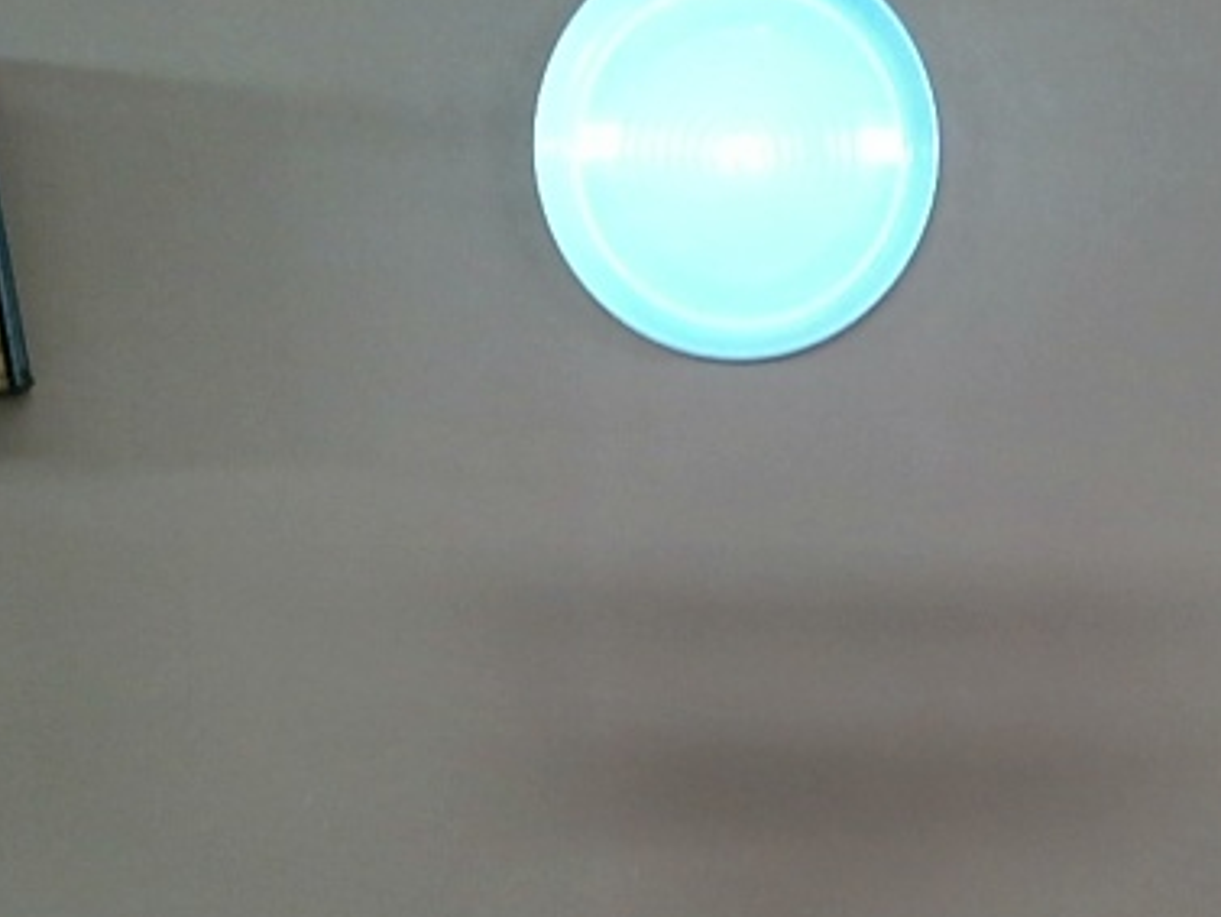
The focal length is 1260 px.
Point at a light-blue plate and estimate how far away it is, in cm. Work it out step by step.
Location: (736, 140)
Edges: (536, 147), (937, 147)
Span in the image = 937 - 536 = 401 px
True span ≈ 18.4 cm
Distance from the camera = focal length × true span / span in the image = 1260 × 18.4 / 401 = 57.8 cm
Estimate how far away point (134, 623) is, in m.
0.642
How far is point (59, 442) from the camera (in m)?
0.620
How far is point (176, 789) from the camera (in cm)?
66.3
